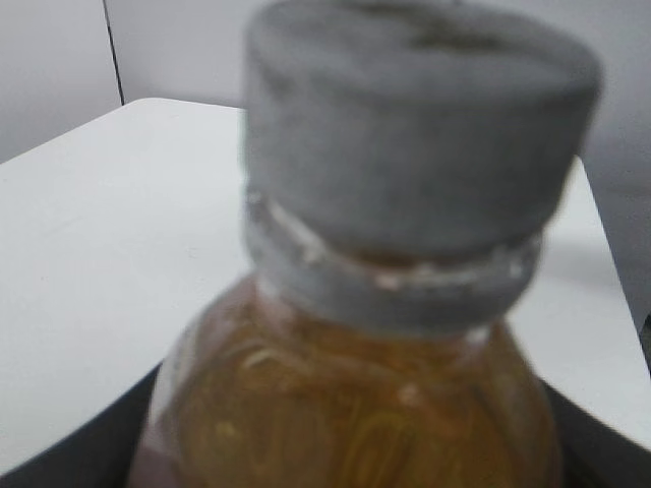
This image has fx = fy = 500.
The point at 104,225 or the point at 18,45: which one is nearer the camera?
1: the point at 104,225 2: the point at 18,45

1

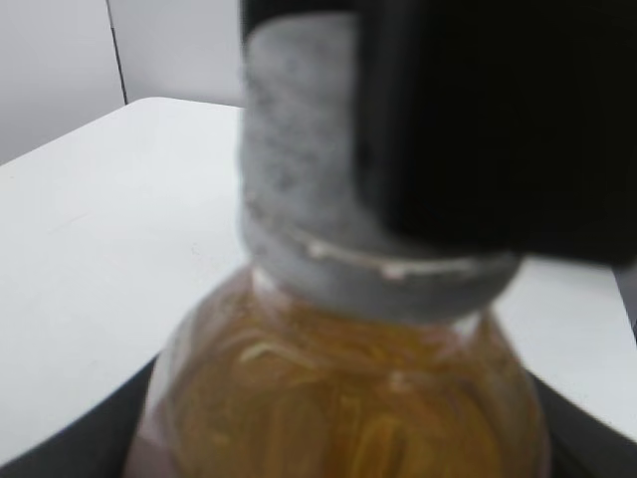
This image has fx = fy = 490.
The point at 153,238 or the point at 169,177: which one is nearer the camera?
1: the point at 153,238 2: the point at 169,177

1

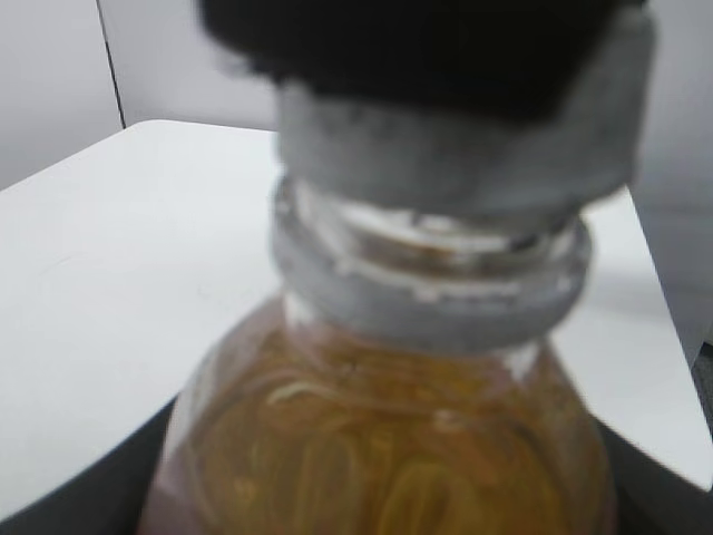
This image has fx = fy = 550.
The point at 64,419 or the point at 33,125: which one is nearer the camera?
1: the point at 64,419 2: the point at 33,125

1

